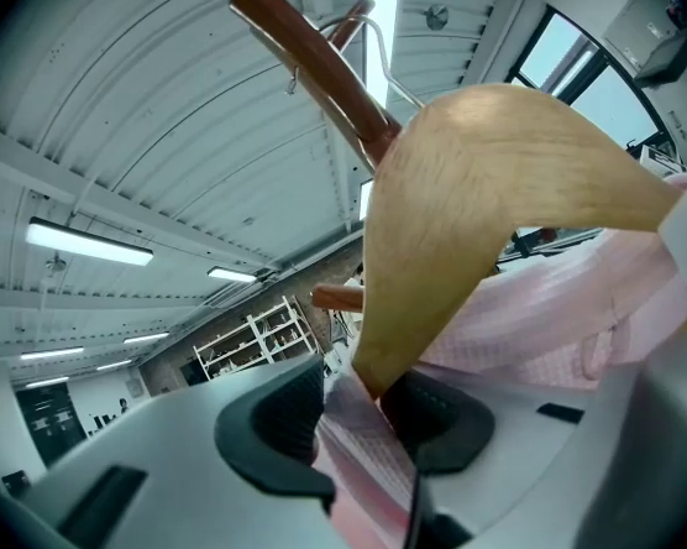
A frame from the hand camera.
Need depth of point column 271, row 214 from the camera. (Unit: metres) Reply in plain English. Around 2.54 m.
Need depth of point column 265, row 155 from the camera. (Unit: metres) Reply in plain English. Around 1.55 m.
Need depth of point column 267, row 224 from the camera. (Unit: metres) Reply in plain English. Around 2.73 m.
Need depth of point column 230, row 191 from the camera. (Unit: metres) Reply in plain English. Around 1.72 m.
Need depth of point column 265, row 137 from the camera. (Unit: metres) Reply in plain English. Around 1.37 m.
